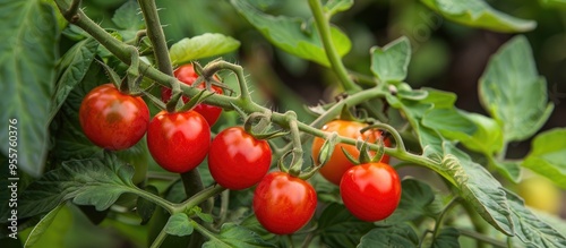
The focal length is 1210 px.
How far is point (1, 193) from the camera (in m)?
0.48
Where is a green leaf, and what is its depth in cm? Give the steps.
Location: (515, 91)
Edges: (507, 42), (523, 139)
Span in pixels = √((523 - 507)² + (139 - 42)²) = 98 px
True span ≈ 5.2 cm
Distance = focal length · true span / span in pixels = 1210 · 5.2 / 98 = 64.2 cm
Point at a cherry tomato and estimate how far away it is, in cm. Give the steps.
Location: (337, 153)
Edges: (319, 170), (367, 125)
Span in pixels = √((367 - 319)² + (170 - 125)²) = 66 px
True span ≈ 2.8 cm
Distance = focal length · true span / span in pixels = 1210 · 2.8 / 66 = 51.3 cm
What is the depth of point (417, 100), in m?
0.54
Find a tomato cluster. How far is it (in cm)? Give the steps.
Location: (240, 155)
Edges: (79, 110), (399, 201)
Span in pixels = √((399 - 79)² + (201 - 110)²) = 333 px
True span ≈ 12.9 cm
Distance = focal length · true span / span in pixels = 1210 · 12.9 / 333 = 46.9 cm
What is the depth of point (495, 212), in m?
0.46
